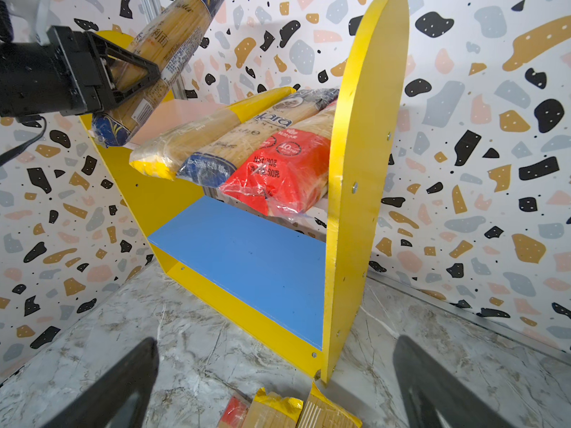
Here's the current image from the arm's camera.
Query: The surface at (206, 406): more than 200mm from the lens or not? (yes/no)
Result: Yes.
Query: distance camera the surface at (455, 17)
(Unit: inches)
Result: It's roughly 13.5in from the lens.
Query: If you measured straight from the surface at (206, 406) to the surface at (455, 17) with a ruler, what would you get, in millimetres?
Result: About 721mm.
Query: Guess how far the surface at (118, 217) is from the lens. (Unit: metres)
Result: I'd say 0.681m.
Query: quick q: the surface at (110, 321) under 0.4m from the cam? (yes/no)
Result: No.
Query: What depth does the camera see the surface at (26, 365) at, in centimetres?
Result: Close to 52.8cm.
